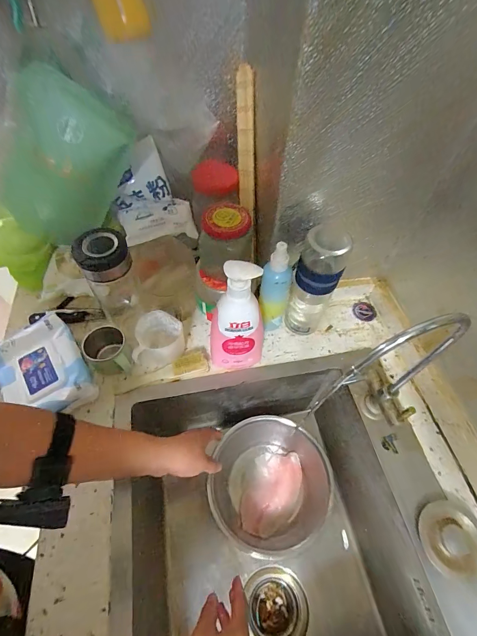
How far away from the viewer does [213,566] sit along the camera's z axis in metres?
0.52

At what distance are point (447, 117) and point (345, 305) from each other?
1.066ft

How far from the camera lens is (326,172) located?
39.9 cm

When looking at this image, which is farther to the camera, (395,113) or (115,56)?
(115,56)

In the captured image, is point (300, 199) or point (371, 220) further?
point (371, 220)

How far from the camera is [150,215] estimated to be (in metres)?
0.54

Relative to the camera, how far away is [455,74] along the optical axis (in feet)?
1.08

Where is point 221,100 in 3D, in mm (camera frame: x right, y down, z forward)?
(-27, -352, 507)

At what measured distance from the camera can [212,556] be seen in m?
0.54

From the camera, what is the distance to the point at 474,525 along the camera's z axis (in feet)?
1.32

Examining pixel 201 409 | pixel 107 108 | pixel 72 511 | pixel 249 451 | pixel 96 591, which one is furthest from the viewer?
pixel 249 451

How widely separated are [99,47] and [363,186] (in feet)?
1.24

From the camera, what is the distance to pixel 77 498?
0.42m

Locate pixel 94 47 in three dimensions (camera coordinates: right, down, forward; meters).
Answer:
(-0.179, -0.337, 0.390)

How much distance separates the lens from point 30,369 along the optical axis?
47.4 cm

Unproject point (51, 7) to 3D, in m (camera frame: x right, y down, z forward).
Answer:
(-0.202, -0.335, 0.338)

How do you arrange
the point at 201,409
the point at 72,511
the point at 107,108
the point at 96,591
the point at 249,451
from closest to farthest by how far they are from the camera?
the point at 96,591 < the point at 72,511 < the point at 107,108 < the point at 201,409 < the point at 249,451

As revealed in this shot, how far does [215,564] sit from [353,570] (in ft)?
0.80

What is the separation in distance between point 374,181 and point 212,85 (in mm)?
284

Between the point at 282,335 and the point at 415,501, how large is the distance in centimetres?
30.8

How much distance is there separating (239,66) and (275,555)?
2.429 feet

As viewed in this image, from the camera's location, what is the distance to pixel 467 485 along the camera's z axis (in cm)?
44.7

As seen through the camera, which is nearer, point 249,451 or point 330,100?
point 330,100
